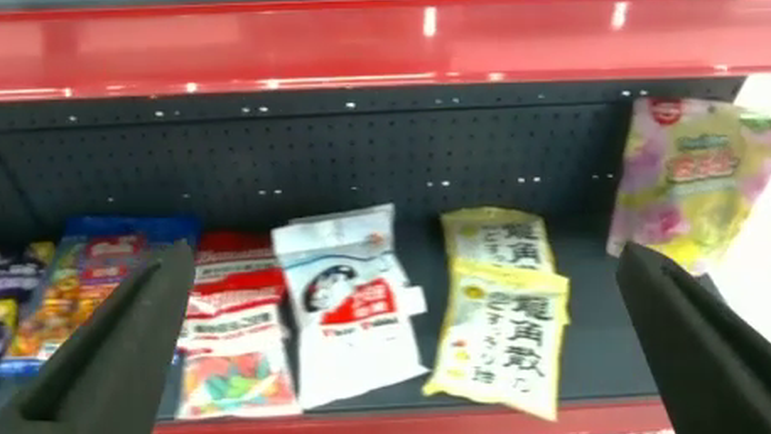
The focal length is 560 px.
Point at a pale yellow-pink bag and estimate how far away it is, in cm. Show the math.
Pixel: (697, 176)
Opposite edges: (622, 167), (756, 197)
Span in pixels = √((756 − 622)² + (197 − 167)²) = 137 px
Real span ≈ 15.1 cm
Depth = focal length × real span ÷ span in pixels = 560 × 15.1 ÷ 137 = 61.7 cm
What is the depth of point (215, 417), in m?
0.572
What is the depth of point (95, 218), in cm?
72.1
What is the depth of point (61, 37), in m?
0.265
